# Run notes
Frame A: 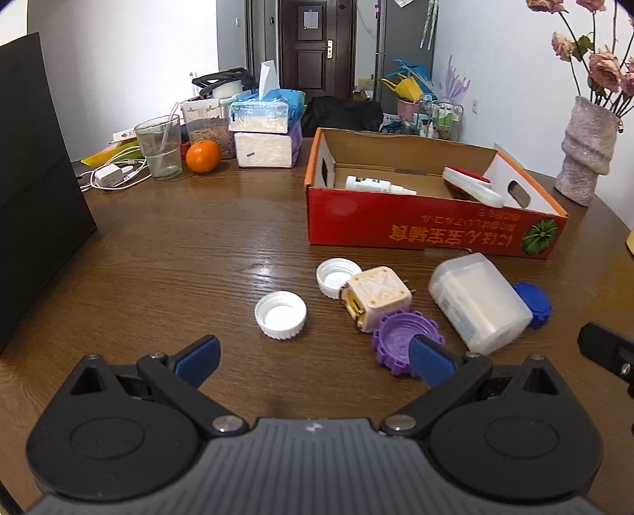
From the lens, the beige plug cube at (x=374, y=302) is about 22.2 cm away.
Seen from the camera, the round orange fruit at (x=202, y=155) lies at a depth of 45.6 cm.
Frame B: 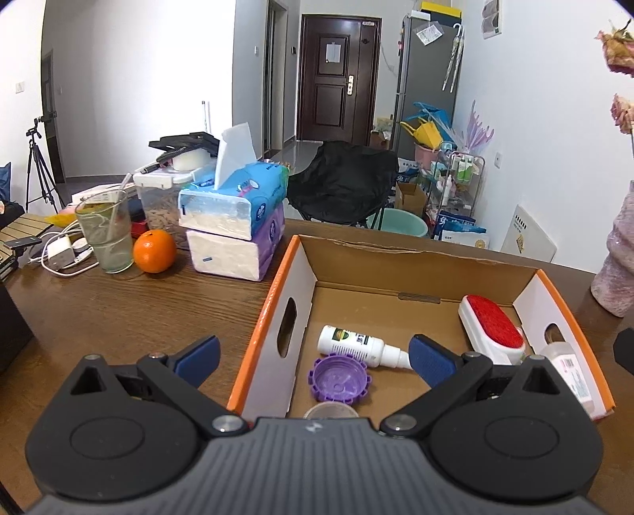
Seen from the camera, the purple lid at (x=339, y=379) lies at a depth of 25.1 cm.
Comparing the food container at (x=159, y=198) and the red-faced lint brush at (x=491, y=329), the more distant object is the food container.
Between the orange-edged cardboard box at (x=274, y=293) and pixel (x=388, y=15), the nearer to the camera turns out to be the orange-edged cardboard box at (x=274, y=293).
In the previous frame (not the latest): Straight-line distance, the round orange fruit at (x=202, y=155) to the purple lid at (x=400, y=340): 42.7 cm.
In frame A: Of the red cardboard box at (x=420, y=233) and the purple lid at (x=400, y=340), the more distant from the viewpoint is the red cardboard box.
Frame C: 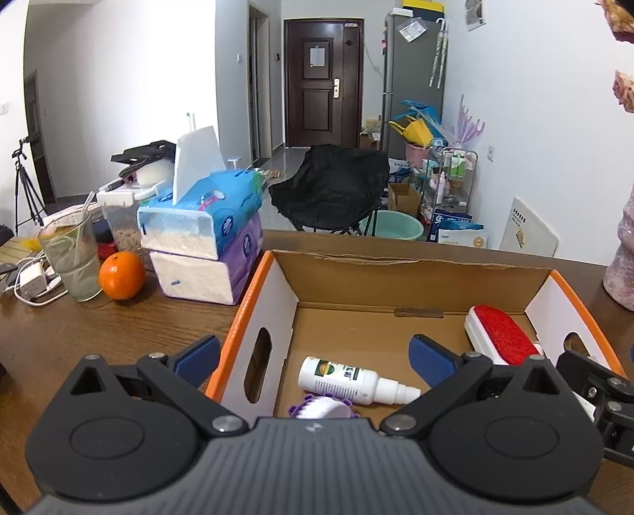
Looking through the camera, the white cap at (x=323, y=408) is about 18.6 cm away.
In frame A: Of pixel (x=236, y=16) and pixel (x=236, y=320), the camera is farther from pixel (x=236, y=16).
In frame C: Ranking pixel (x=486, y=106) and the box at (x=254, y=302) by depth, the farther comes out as pixel (x=486, y=106).
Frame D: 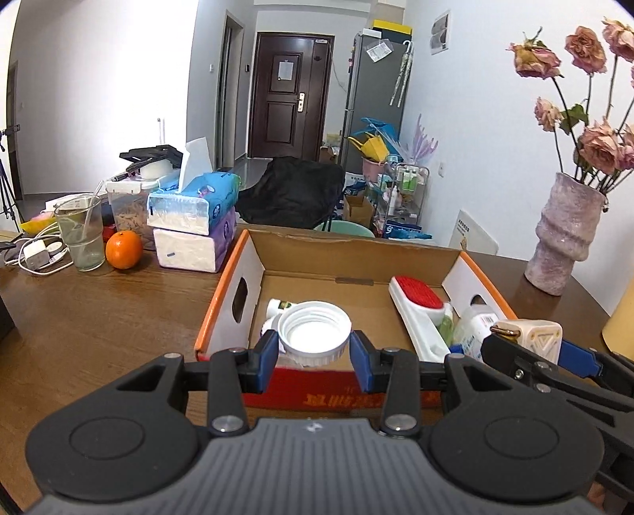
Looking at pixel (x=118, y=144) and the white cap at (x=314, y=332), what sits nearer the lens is the white cap at (x=314, y=332).
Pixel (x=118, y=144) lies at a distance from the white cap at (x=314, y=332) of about 312.6 cm.
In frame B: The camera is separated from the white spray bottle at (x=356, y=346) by 26.4 cm.
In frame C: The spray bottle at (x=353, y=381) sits 21.2 cm from the camera.
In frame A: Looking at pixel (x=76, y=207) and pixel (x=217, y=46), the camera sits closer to pixel (x=76, y=207).
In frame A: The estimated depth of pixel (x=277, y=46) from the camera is 363.0 cm.
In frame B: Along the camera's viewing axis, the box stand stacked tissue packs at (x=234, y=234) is 33.6 cm out.
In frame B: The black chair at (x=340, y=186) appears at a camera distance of 160.0 cm.
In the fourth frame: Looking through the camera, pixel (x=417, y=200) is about 194.6 cm away.
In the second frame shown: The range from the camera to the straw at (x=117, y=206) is 33.5 cm.
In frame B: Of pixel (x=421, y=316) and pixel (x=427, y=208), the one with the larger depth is pixel (x=427, y=208).
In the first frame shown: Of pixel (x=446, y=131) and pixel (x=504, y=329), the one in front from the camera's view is pixel (x=504, y=329).
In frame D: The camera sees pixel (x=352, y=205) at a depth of 231.1 cm.
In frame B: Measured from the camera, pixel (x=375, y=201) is 143.7 cm away.
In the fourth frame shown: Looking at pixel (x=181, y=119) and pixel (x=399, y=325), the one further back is pixel (x=181, y=119).
